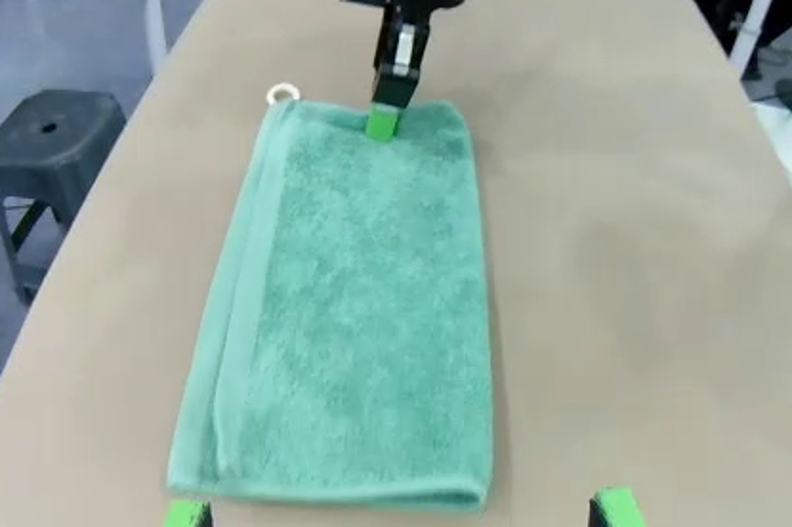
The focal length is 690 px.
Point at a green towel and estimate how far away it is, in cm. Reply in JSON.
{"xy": [340, 379], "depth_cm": 40.1}
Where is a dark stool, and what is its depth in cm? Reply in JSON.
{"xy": [44, 155], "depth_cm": 120.6}
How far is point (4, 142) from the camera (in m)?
1.24
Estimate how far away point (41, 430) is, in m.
0.37
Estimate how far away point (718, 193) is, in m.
0.54
